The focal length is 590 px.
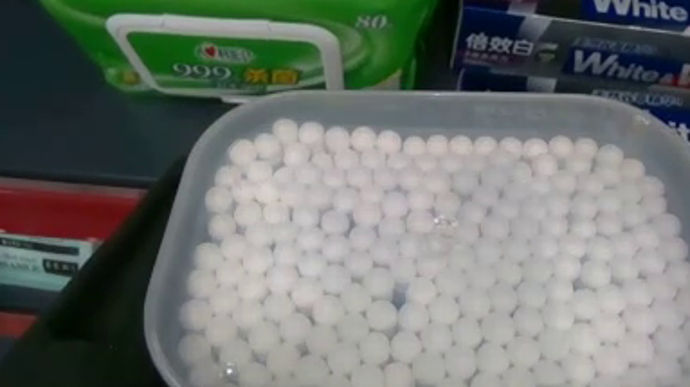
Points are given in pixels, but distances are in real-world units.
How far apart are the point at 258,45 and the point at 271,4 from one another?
0.026 metres

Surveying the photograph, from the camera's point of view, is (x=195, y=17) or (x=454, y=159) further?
(x=195, y=17)

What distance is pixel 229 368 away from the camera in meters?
0.078

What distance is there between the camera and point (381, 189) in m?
0.091

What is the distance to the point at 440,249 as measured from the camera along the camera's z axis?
85 millimetres

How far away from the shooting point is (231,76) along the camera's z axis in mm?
327

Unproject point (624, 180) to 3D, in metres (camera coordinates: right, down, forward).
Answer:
(0.044, -0.002, 0.091)

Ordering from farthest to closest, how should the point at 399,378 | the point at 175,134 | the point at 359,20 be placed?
the point at 175,134 > the point at 359,20 > the point at 399,378

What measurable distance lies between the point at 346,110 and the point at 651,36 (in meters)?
0.288

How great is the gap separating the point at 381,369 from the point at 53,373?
0.040 m

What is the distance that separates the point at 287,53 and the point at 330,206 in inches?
8.86

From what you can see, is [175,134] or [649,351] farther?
[175,134]

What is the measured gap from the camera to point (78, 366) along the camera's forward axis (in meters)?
0.076

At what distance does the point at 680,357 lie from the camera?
0.076m

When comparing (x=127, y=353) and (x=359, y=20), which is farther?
(x=359, y=20)

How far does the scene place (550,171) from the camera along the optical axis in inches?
3.58

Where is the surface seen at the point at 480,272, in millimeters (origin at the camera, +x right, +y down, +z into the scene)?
(19, 11, 83)

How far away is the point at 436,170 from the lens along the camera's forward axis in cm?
9.2

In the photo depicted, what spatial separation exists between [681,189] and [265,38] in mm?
236

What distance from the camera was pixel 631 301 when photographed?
0.263 feet

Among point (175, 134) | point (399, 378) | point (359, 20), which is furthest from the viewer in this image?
point (175, 134)

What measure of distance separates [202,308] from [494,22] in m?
0.290

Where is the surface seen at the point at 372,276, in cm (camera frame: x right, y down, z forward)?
(0.4, 1.2, 8.3)
